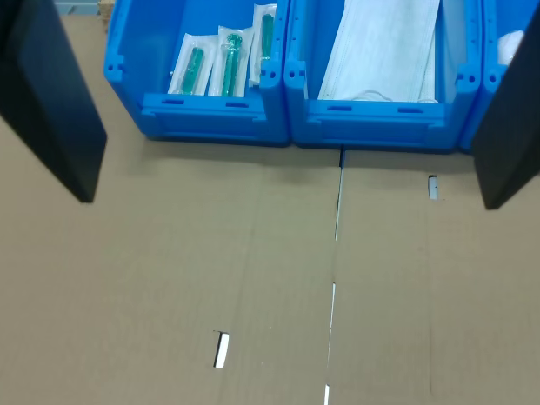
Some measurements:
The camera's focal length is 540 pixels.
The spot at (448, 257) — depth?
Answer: 44.0 centimetres
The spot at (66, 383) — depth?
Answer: 40.2 centimetres
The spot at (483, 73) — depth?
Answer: 40.4 centimetres
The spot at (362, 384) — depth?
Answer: 38.5 centimetres
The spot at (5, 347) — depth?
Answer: 42.2 centimetres
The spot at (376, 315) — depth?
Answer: 41.5 centimetres
